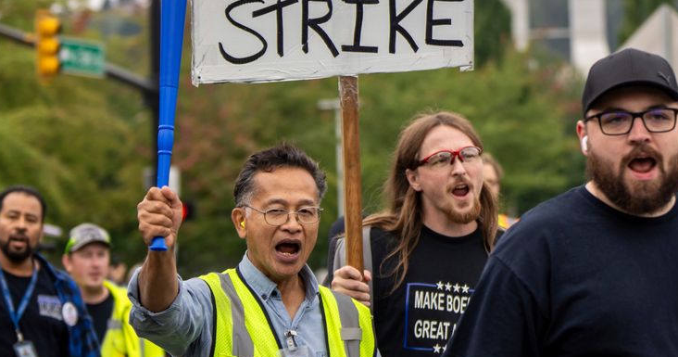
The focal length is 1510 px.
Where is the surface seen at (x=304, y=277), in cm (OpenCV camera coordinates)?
(-11, 32, 489)

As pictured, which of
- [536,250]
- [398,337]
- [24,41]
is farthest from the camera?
[24,41]

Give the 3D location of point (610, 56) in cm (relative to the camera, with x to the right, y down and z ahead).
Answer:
(69, -31, 382)

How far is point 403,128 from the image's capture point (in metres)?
6.82

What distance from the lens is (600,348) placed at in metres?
3.68

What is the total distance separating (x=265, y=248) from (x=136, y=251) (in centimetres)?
3717

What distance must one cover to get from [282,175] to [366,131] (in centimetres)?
3402

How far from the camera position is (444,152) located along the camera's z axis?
6131mm

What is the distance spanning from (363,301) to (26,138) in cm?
2861

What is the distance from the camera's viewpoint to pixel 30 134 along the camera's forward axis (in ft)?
109

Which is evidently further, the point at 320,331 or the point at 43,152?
the point at 43,152

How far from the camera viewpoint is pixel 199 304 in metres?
4.50

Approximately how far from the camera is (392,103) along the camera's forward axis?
123 feet

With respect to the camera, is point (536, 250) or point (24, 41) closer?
point (536, 250)

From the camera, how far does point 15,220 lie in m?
8.17

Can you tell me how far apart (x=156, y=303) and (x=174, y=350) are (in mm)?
235

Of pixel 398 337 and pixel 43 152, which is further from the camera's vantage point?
pixel 43 152

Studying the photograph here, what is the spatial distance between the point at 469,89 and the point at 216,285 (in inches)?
1391

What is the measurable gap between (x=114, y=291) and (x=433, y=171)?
4062 millimetres

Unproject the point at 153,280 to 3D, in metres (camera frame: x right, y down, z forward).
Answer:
(-0.52, 0.28, 4.23)

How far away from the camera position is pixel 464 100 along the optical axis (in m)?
39.8

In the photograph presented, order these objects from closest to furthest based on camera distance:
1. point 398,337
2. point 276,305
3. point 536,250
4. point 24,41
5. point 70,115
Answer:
point 536,250 → point 276,305 → point 398,337 → point 24,41 → point 70,115

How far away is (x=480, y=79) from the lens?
40.4 m
